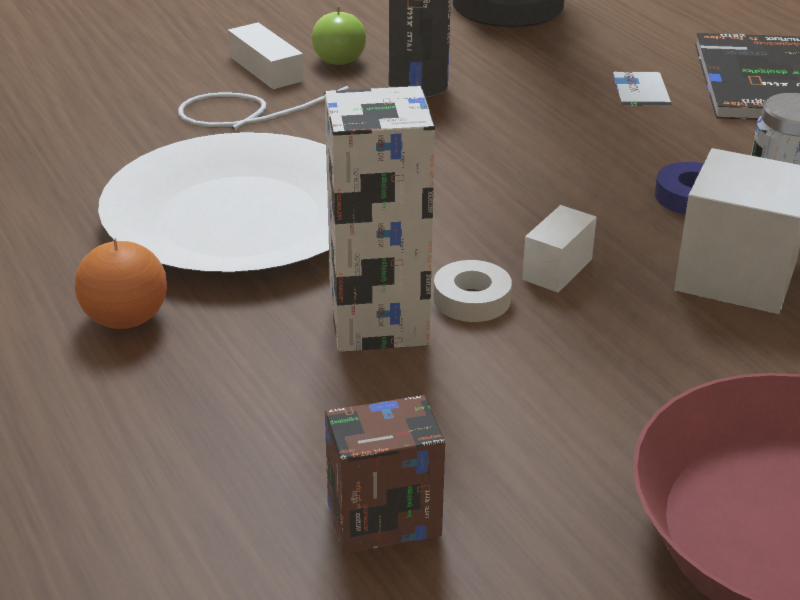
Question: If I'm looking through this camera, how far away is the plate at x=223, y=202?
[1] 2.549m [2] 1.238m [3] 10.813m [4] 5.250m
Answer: 2

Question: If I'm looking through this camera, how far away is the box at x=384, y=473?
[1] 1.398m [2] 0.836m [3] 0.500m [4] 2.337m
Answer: 2

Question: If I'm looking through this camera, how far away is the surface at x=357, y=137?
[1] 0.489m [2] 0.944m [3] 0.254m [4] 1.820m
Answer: 2

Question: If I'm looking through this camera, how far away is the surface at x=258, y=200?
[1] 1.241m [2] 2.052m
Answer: 1

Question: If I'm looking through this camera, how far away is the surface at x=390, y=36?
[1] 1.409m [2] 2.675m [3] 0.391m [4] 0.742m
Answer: 1

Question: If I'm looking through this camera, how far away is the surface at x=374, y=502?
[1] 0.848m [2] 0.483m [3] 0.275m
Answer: 1

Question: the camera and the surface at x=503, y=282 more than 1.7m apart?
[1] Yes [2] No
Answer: 2

